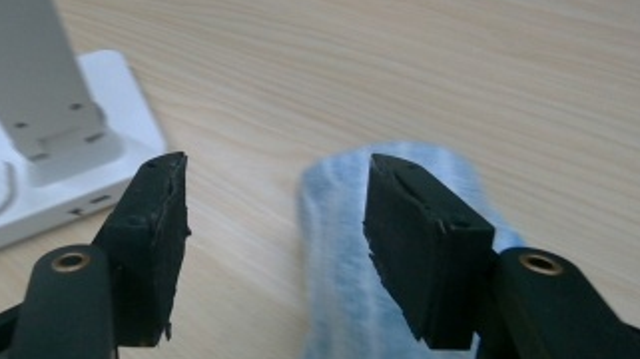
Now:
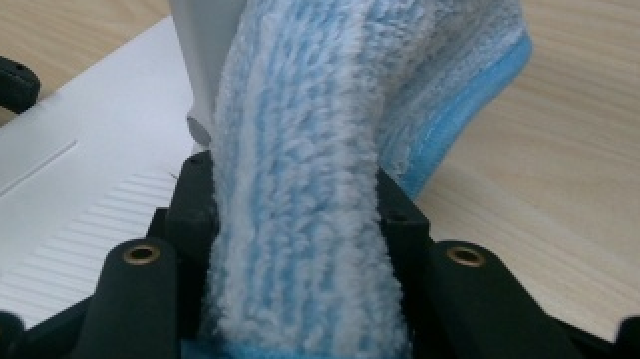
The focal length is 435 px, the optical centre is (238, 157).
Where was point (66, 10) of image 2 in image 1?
out of view
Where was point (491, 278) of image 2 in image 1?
on the gripper
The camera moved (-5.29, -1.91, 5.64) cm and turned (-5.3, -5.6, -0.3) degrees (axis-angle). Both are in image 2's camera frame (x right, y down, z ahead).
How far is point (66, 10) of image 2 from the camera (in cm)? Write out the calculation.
Same point in image 1: out of view, so can't triangulate
Depth ~ 27.0 cm
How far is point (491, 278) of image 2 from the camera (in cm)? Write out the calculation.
Same point in image 1: it moves with the camera, so can't triangulate
Depth ~ 6.5 cm
